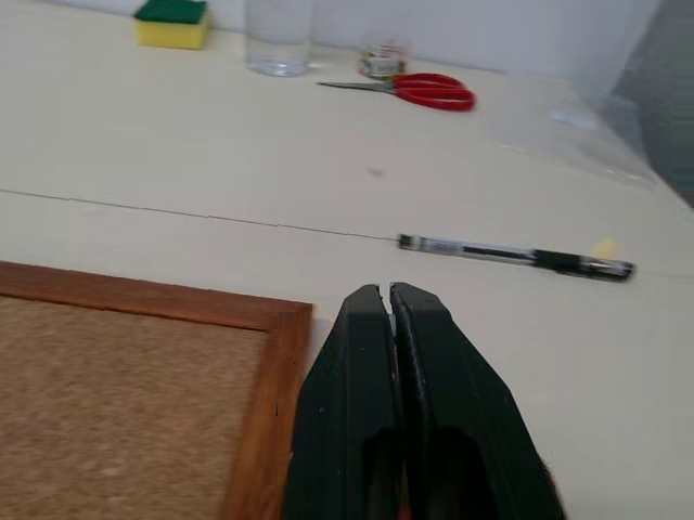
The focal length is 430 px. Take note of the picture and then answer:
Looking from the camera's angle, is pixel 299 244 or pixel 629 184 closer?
pixel 299 244

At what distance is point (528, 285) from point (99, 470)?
225mm

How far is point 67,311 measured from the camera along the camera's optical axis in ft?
0.58

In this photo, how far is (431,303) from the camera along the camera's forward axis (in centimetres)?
8.1

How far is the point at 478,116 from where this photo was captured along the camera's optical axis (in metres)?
0.45

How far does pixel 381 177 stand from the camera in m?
0.32

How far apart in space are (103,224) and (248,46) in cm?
30.5

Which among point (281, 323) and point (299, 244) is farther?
point (299, 244)

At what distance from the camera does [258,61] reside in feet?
1.50

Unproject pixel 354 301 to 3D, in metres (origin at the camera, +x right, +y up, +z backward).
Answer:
(0.003, -0.008, -0.083)

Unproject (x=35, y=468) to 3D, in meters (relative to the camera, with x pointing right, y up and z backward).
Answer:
(-0.094, -0.064, -0.130)

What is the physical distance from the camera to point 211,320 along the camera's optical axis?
0.18 m

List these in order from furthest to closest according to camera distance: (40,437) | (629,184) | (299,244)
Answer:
(629,184), (299,244), (40,437)

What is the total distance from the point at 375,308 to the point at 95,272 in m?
0.18

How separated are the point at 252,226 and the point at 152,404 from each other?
0.13 meters

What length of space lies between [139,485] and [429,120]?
389mm

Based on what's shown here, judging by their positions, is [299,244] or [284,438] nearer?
[284,438]

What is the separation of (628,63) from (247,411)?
666mm

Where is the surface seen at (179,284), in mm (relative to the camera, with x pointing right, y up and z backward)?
(-80, -12, -212)

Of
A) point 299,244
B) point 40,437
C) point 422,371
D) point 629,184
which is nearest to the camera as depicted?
point 422,371

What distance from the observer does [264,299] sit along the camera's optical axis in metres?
0.19

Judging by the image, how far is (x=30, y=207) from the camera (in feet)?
0.80

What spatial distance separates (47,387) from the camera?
150mm
